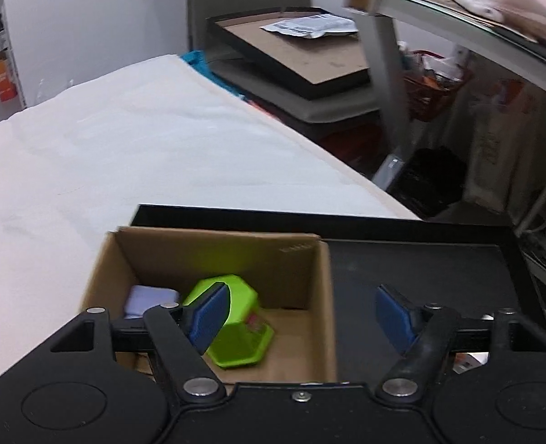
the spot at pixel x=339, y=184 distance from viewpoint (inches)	15.4
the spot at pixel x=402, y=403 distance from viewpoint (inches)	2.0
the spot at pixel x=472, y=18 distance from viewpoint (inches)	10.1
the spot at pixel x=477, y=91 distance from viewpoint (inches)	23.1
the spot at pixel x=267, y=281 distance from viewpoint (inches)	9.7
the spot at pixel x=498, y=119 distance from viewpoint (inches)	19.9
